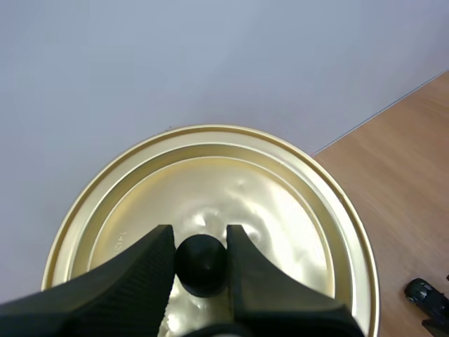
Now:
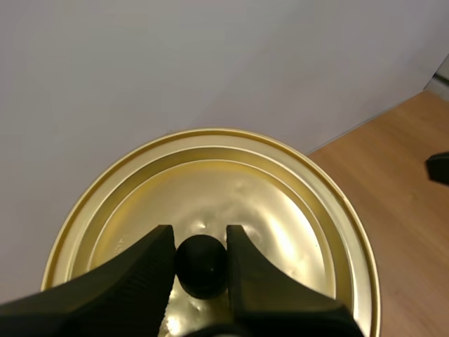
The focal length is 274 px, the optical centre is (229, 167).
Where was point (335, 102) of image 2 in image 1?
[361, 77]
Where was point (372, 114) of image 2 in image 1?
[405, 90]
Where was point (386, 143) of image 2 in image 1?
[424, 122]
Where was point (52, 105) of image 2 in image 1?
out of view
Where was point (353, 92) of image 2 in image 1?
[382, 64]
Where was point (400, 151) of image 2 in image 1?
[443, 129]
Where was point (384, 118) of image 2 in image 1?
[420, 93]
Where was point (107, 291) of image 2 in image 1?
on the gripper
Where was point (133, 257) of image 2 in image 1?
on the gripper
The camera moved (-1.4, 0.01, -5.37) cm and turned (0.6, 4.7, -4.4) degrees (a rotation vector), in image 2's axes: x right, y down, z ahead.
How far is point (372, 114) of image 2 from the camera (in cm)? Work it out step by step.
Match in image 1: (405, 90)
Lens distortion: small
Without the rotation = (405, 90) rotated by (-0.6, -4.7, 4.4) degrees = (379, 109)
Parallax in x = 379 - 372 = 7 px, too small to triangulate
Depth by eye ≈ 55.4 cm
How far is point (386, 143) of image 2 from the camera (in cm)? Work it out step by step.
Match in image 1: (424, 122)
Lens distortion: small
Without the rotation = (424, 122) rotated by (-0.6, -4.7, 4.4) degrees = (394, 141)
Parallax in x = 394 - 386 = 8 px, too small to triangulate
Depth by eye ≈ 53.2 cm
